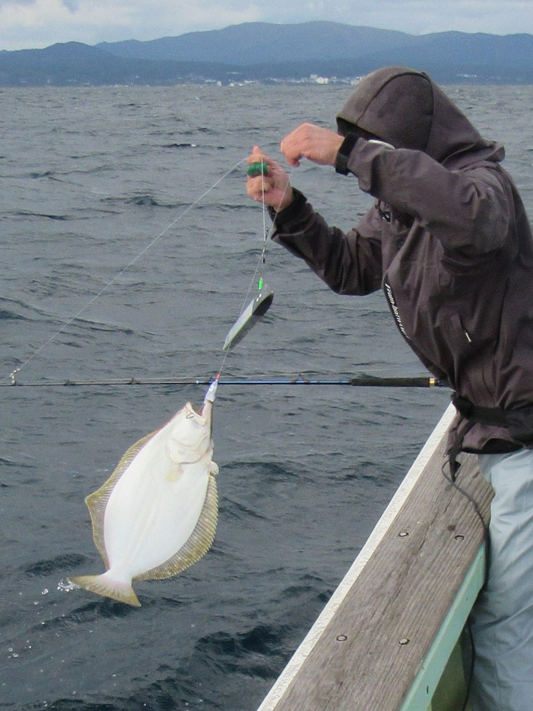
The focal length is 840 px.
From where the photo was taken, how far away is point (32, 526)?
4.77 meters

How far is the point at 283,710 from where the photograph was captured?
1.90 meters

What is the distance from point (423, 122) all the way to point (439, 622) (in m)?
1.34

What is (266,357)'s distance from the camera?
7406 mm

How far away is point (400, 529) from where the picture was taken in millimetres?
2615

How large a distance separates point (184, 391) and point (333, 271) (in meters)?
3.70

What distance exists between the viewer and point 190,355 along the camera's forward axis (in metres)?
7.27

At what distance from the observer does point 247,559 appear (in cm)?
461

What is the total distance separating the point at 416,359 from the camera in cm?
738

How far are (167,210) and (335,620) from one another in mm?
13026

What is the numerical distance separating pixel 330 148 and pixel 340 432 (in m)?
4.20

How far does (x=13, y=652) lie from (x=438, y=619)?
2344mm

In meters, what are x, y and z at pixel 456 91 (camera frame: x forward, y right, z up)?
(70.44, 15.89, 22.04)

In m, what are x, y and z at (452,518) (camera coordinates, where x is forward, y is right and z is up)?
(2.64, 0.58, -0.51)

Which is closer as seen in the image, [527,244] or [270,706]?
[270,706]

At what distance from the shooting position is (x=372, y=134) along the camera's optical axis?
93.0 inches

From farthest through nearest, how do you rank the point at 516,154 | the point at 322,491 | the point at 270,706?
the point at 516,154
the point at 322,491
the point at 270,706

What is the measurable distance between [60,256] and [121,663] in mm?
8177

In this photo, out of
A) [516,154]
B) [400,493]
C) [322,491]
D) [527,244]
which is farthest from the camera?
[516,154]

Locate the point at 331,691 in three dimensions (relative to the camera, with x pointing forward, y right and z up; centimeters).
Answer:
(194, 15, -77)

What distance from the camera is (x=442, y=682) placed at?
2.70m

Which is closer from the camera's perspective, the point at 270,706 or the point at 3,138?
the point at 270,706

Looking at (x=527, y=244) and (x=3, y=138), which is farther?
(x=3, y=138)
